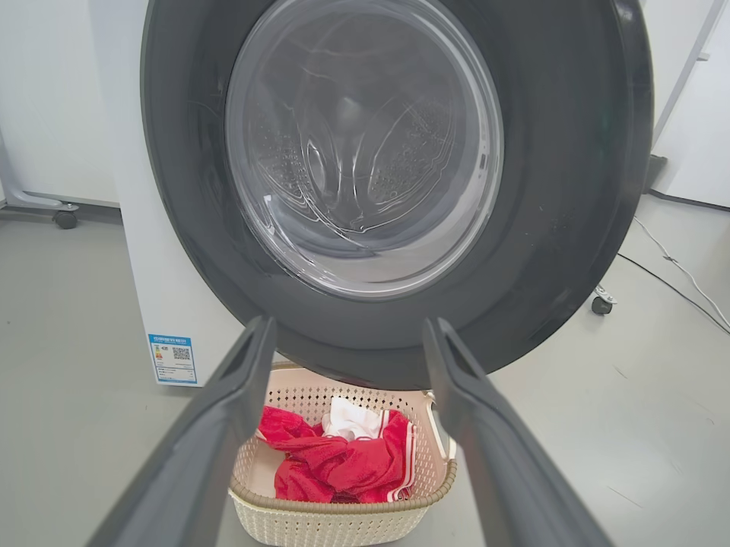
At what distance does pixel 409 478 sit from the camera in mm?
468

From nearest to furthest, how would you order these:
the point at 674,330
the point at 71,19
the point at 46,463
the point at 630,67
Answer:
the point at 630,67 → the point at 46,463 → the point at 71,19 → the point at 674,330

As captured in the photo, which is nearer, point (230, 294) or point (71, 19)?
point (230, 294)

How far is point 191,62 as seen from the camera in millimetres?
385

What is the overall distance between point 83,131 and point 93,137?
0.094 ft

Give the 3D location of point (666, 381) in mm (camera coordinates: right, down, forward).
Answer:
(777, 279, 939)

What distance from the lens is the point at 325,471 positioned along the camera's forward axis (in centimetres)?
46.0

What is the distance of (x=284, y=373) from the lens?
0.55 meters

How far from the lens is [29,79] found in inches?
34.37

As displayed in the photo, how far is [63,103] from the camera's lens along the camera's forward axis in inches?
35.61

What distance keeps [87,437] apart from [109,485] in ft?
0.27

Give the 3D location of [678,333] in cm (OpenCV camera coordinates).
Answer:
(99.4, 19.1, 116.3)

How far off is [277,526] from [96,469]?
0.25 meters

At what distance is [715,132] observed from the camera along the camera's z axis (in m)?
2.51

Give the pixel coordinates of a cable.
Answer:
[722,327]

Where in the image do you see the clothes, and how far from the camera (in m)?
(341, 464), 0.450 m

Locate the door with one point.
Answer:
(394, 175)

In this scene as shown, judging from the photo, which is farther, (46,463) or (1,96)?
(1,96)

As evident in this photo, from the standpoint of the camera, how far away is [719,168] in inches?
103.36

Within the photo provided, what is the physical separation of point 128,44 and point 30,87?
0.79 m
